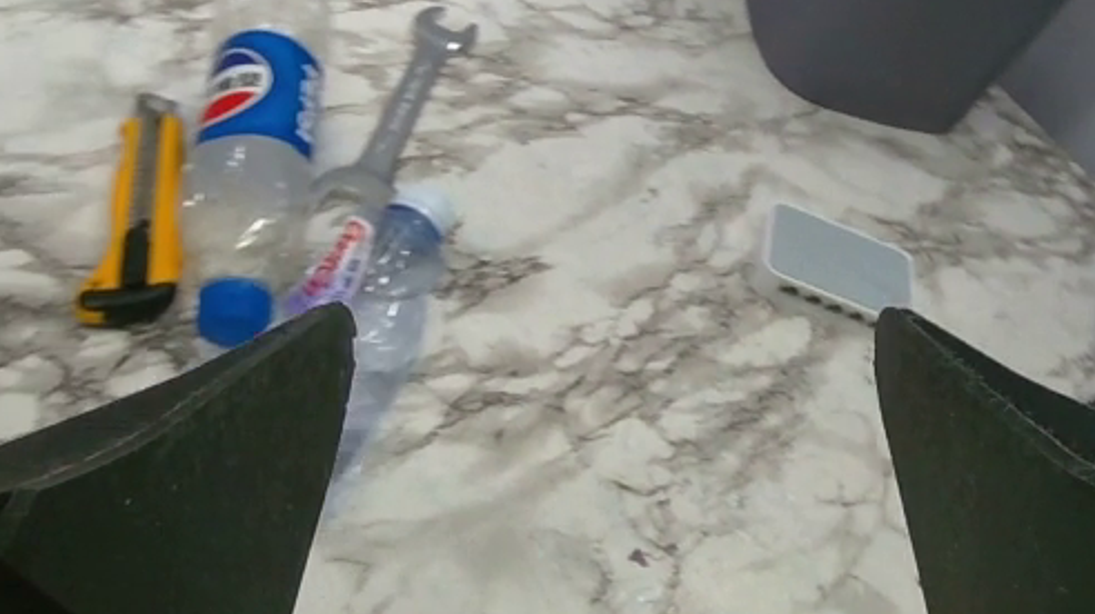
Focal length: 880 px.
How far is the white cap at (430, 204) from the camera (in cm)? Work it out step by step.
Physical size ≈ 3.0 cm
Edge pixels: (408, 187), (456, 224)
Size in pixels = √((456 - 408)² + (224 - 187)²) = 61 px
Depth = focal length × physical size / size in pixels = 880 × 3.0 / 61 = 43.3 cm
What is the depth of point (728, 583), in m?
0.402
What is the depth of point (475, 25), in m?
0.614
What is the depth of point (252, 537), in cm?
11.1
